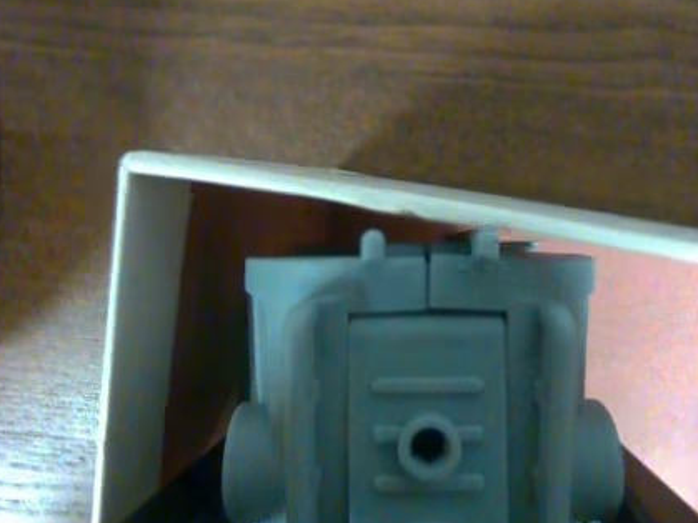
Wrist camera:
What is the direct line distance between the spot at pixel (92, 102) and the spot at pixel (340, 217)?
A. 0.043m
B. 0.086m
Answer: B. 0.086m
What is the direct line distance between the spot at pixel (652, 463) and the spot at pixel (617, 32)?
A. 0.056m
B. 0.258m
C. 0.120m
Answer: C. 0.120m
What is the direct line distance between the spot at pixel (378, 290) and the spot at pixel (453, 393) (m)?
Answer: 0.016m.
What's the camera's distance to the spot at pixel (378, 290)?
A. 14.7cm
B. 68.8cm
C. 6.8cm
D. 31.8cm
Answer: C. 6.8cm
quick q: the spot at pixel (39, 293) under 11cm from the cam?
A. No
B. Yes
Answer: A. No
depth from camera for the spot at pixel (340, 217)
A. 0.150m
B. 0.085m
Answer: A. 0.150m
